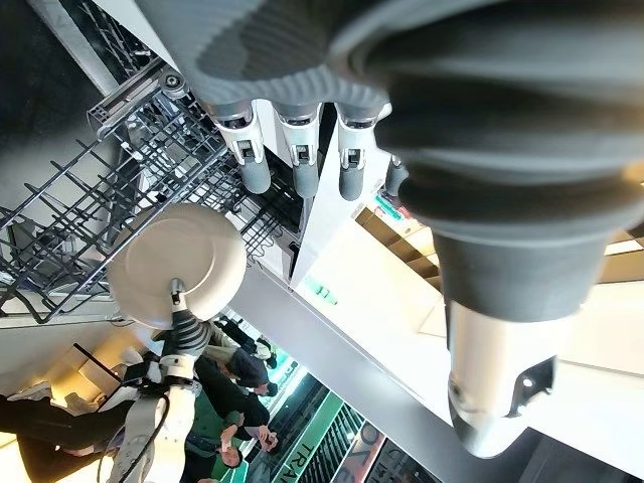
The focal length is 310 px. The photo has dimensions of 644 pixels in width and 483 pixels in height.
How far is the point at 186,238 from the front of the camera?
0.465m

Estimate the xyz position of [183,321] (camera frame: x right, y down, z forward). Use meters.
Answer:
(-0.192, 0.082, 0.417)

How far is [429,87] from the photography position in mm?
52

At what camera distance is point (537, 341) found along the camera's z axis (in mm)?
74

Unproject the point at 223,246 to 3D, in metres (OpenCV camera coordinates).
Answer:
(-0.155, -0.020, 0.466)

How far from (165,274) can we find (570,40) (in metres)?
0.487

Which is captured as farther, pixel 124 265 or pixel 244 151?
pixel 124 265

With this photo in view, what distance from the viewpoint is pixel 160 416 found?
0.365 metres

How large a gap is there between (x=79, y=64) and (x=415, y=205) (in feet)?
2.149

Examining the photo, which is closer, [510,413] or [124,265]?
[510,413]

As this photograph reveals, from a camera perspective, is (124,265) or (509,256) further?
(124,265)

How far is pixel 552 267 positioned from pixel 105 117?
1.273 ft

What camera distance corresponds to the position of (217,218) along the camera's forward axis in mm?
484

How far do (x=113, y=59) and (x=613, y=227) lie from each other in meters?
0.694

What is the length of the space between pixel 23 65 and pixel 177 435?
51.6 centimetres

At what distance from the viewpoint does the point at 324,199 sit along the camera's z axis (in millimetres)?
298

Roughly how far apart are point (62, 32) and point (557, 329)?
0.660m

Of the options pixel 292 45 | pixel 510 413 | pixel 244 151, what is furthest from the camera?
pixel 244 151

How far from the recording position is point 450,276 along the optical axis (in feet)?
0.255

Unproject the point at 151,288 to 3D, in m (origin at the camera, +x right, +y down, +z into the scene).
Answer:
(-0.247, 0.040, 0.441)

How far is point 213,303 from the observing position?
442mm

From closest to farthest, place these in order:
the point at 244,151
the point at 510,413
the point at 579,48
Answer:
the point at 579,48 < the point at 510,413 < the point at 244,151

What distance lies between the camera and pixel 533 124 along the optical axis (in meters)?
0.046
